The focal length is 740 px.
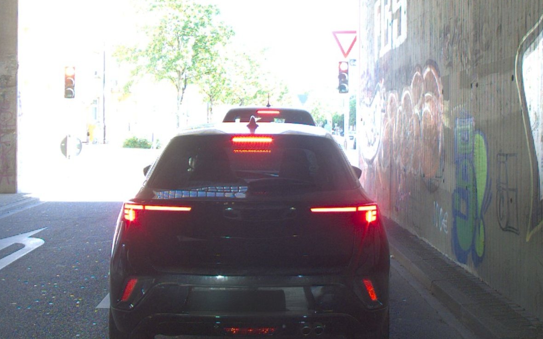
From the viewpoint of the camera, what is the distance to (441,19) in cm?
874

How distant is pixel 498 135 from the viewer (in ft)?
22.3

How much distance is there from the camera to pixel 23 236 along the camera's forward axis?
10350mm

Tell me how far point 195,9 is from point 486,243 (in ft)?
162

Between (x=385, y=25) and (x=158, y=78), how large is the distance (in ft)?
163

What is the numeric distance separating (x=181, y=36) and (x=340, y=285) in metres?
51.0

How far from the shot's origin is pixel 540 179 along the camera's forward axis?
225 inches

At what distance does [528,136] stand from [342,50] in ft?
45.2

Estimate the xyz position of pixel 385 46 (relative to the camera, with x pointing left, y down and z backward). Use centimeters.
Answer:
(-196, -201, -1263)

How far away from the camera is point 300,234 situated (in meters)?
4.41

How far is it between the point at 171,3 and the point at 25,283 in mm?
49196

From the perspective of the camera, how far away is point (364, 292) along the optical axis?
4501 millimetres

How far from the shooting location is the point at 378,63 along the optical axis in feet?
43.9

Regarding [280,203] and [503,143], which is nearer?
[280,203]

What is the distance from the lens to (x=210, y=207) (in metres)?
4.28

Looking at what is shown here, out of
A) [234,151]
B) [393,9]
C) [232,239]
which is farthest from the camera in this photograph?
[393,9]

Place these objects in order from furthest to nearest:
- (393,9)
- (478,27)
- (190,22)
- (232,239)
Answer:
(190,22)
(393,9)
(478,27)
(232,239)

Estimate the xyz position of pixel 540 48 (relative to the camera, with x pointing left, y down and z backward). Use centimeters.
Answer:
(-212, -91, -576)

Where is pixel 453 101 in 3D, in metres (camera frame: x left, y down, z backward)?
(-2.06, -0.73, -8.29)

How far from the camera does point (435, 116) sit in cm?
921

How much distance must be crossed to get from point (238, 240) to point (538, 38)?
3023 mm

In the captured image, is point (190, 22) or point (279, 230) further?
point (190, 22)
